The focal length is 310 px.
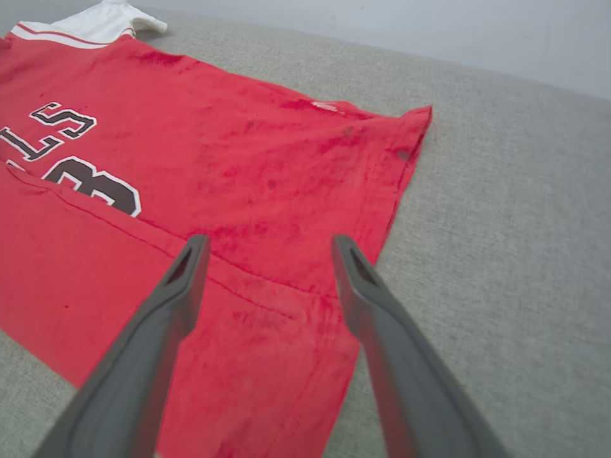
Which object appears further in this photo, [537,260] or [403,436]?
[537,260]

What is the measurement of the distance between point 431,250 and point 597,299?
0.089m

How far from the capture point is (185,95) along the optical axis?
0.794 ft

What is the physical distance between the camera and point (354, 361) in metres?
0.151

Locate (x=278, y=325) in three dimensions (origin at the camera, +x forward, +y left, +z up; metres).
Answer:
(0.156, 0.014, -0.048)

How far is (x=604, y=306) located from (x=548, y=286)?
3.0 centimetres

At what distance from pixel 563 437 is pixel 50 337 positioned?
0.818ft

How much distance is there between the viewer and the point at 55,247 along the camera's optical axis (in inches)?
6.48

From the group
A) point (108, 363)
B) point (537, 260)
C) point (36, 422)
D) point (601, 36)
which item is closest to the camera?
point (108, 363)

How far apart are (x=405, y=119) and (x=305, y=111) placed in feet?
0.234

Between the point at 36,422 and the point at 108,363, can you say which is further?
the point at 36,422

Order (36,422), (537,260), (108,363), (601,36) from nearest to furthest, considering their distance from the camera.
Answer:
(108,363) → (36,422) → (537,260) → (601,36)

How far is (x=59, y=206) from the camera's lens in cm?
17.7

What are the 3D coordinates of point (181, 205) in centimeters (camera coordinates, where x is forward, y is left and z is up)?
(18.6, 7.7, 1.5)

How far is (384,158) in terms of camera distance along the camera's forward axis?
21.0 centimetres

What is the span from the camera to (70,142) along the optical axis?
21.1cm

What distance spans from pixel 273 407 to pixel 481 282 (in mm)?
126

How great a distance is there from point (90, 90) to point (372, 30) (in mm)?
380

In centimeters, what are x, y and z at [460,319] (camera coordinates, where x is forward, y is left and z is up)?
(16.8, -7.8, -4.6)

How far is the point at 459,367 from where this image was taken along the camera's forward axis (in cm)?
15.7

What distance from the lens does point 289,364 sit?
5.83 inches

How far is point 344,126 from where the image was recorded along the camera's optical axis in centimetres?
21.5

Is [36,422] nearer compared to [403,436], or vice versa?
[403,436]
